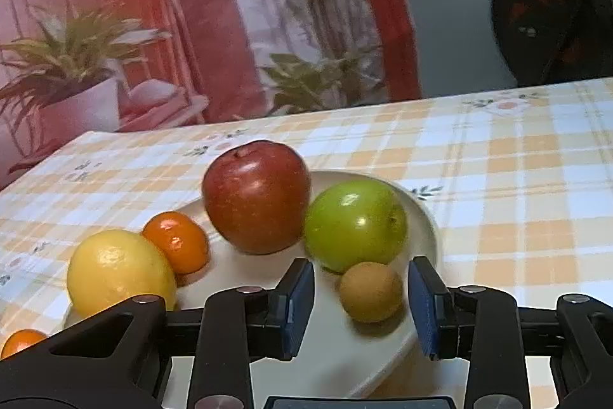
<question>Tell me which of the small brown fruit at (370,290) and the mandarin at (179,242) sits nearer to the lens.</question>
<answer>small brown fruit</answer>
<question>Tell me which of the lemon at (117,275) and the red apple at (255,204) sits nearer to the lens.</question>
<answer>lemon</answer>
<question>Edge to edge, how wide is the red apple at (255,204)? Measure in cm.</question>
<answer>5.8</answer>
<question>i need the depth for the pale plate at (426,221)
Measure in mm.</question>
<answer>212</answer>
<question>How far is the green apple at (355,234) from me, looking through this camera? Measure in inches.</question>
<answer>8.1</answer>
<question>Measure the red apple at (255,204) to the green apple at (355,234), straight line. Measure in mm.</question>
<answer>55</answer>
